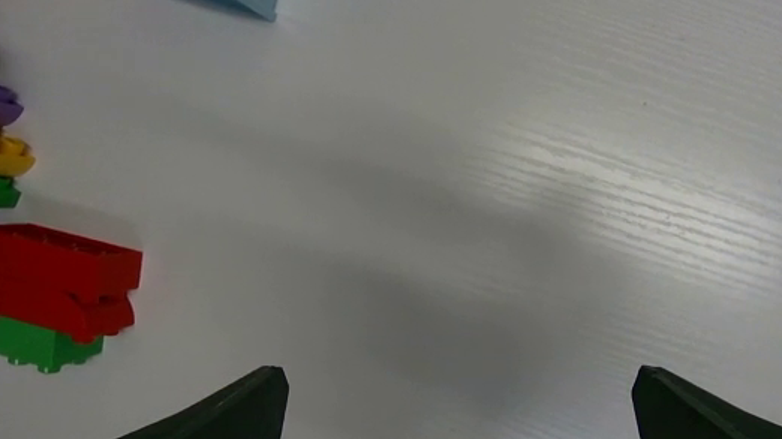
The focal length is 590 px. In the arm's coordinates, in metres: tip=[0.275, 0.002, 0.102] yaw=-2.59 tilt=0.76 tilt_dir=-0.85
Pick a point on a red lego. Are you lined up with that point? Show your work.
Red lego: at (87, 268)
Spot straight below the gripper: (501, 314)
Error right in the image ~ -0.182 m
Error up in the image ~ 0.021 m
Image right, in the arm's axes = (cos(yaw), sin(yaw)) = (cos(-2.59), sin(-2.59)) = (-0.852, -0.524)
Image up, in the arm's axes = (-sin(yaw), cos(yaw)) = (0.524, -0.852)
Move = error right * image right + error up * image up = -0.182 * (-0.852, -0.524) + 0.021 * (0.524, -0.852) = (0.166, 0.077) m
Goal = tip + move = (0.275, 0.002) + (0.166, 0.077) = (0.441, 0.079) m
Length of the move = sqrt(0.166**2 + 0.077**2) = 0.183 m
Lined up (within 0.02 m)? 0.183 >= 0.02, so no
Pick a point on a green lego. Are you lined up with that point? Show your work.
Green lego: at (27, 343)
Spot straight below the gripper: (501, 314)
Error right in the image ~ -0.217 m
Error up in the image ~ -0.013 m
Image right, in the arm's axes = (cos(yaw), sin(yaw)) = (cos(-2.59), sin(-2.59)) = (-0.852, -0.524)
Image up, in the arm's axes = (-sin(yaw), cos(yaw)) = (0.524, -0.852)
Move = error right * image right + error up * image up = -0.217 * (-0.852, -0.524) + (-0.013) * (0.524, -0.852) = (0.178, 0.125) m
Goal = tip + move = (0.275, 0.002) + (0.178, 0.125) = (0.453, 0.127) m
Length of the move = sqrt(0.178**2 + 0.125**2) = 0.218 m
Lined up (within 0.02 m)? 0.218 >= 0.02, so no
